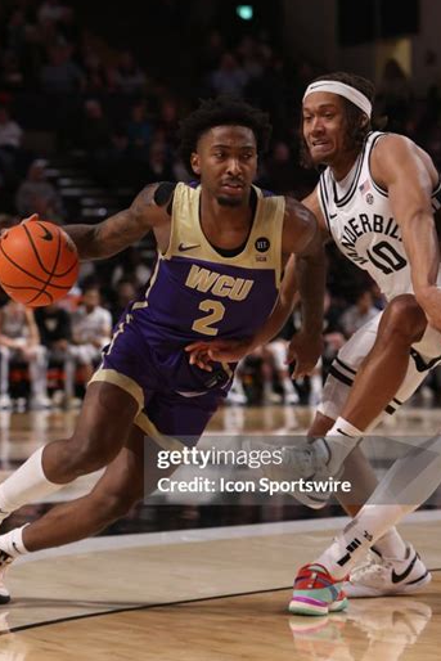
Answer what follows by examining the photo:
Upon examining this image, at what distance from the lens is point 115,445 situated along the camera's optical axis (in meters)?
4.44

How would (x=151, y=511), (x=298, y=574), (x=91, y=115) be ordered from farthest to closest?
(x=91, y=115) > (x=151, y=511) > (x=298, y=574)

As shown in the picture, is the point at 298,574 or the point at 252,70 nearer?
the point at 298,574

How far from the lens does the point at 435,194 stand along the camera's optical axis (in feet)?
15.5

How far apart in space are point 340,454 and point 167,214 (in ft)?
3.04

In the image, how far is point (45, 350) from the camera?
1371 centimetres

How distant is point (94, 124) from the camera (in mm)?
16780

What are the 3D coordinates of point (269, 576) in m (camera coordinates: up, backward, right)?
(-0.85, -5.04, 0.17)

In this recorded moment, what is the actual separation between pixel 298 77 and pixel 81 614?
15991 millimetres

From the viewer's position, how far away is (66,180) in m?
16.4

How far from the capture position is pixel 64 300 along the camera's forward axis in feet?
46.0

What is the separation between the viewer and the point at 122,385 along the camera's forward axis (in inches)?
179

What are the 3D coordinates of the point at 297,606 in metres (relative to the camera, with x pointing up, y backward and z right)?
(-0.83, -4.41, 0.23)

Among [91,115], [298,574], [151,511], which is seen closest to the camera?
[298,574]

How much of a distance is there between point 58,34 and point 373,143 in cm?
1389

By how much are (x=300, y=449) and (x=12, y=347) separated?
30.6 feet

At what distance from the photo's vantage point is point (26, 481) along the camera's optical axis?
4.51m

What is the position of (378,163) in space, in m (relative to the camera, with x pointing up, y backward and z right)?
(0.53, -4.66, 0.50)

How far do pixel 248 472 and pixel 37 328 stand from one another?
615cm

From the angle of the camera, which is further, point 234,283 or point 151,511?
point 151,511

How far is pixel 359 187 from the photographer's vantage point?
476 centimetres

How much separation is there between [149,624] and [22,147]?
1266 cm

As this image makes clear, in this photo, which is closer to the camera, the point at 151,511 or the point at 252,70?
the point at 151,511
